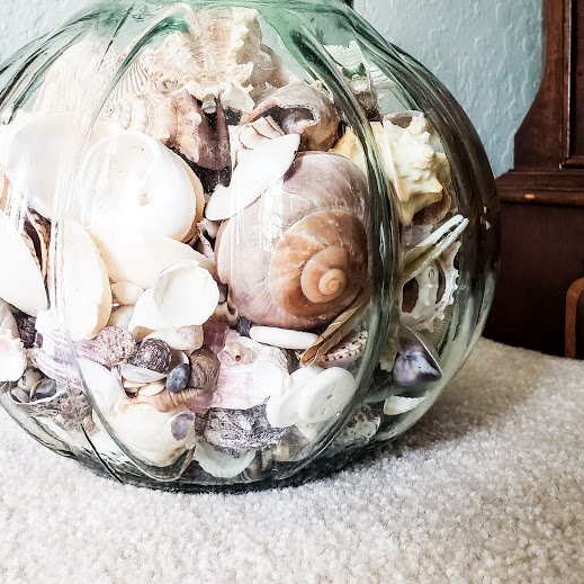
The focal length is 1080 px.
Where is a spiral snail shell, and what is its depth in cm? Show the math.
Location: (299, 244)
Edge pixels: (254, 321), (349, 161)
Span in the image = sqrt((349 - 254)**2 + (321 - 161)**2) = 186 px
Real span ~ 6.7 cm
Distance from the camera = focal length * real span / span in the image = 1080 * 6.7 / 186 = 38.9 cm
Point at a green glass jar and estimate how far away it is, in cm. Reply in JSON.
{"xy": [217, 163], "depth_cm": 39.9}
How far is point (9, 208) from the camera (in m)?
0.413
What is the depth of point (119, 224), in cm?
39.0
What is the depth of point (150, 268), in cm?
38.7
